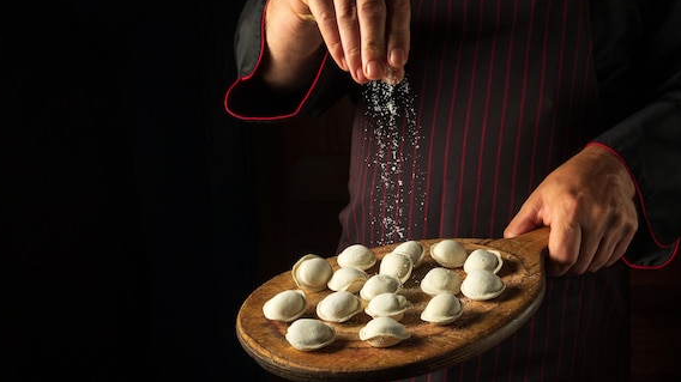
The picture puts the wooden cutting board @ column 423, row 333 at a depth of 811 millimetres.
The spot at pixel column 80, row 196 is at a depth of 1152 millimetres.
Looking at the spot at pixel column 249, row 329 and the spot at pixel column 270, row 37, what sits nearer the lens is the spot at pixel column 249, row 329.
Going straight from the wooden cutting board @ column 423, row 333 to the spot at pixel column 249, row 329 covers 140 millimetres.
